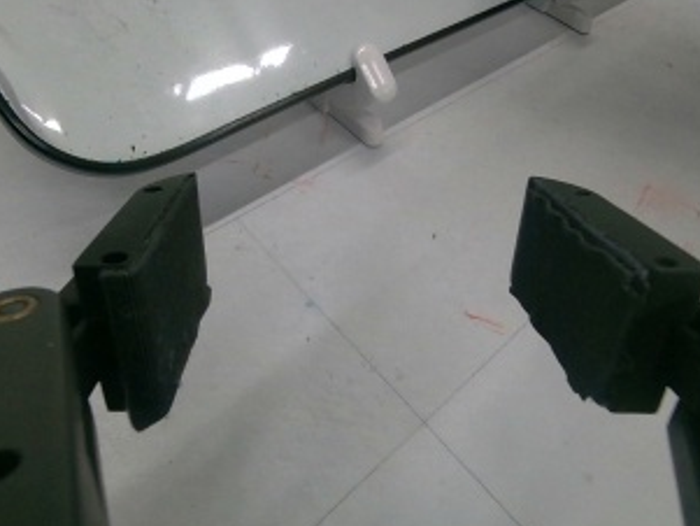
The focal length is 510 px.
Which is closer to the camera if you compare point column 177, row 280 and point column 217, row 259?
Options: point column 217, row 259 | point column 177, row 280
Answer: point column 177, row 280
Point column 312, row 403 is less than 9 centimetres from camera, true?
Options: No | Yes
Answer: No
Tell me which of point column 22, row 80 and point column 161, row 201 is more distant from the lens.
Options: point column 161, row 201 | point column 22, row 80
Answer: point column 22, row 80
